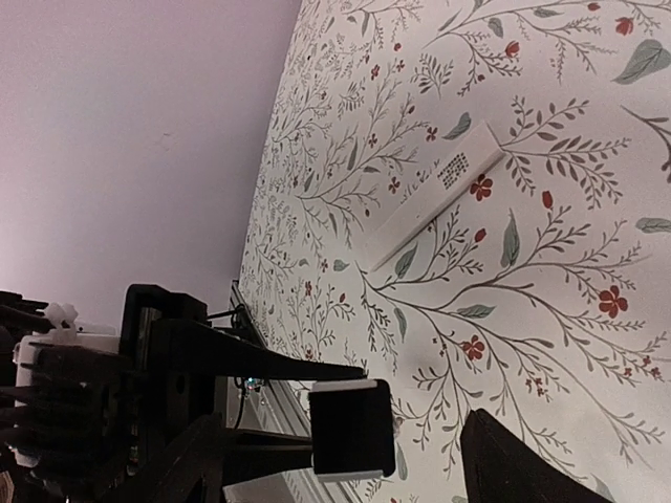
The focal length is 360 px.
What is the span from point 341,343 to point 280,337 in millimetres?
172

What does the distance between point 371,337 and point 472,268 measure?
11.6 cm

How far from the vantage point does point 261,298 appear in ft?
1.888

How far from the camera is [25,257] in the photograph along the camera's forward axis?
1.860 feet

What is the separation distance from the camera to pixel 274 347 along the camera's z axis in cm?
49.6

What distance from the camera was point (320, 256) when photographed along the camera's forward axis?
0.395m

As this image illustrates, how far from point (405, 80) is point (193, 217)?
1.857ft

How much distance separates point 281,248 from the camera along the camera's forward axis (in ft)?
1.678

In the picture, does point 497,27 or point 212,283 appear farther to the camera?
point 212,283

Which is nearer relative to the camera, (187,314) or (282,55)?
(187,314)

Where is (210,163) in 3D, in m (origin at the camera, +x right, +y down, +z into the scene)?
(-0.262, -0.177, 0.696)

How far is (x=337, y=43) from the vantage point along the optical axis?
430 mm

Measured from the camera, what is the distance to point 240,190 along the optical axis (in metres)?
0.732

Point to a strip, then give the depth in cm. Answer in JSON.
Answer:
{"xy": [441, 193], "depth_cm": 22.7}

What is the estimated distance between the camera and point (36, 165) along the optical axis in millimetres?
536

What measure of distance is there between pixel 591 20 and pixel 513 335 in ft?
0.587

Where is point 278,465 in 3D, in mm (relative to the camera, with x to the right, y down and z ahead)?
(-23, 86, 123)

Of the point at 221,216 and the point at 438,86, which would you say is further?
the point at 221,216
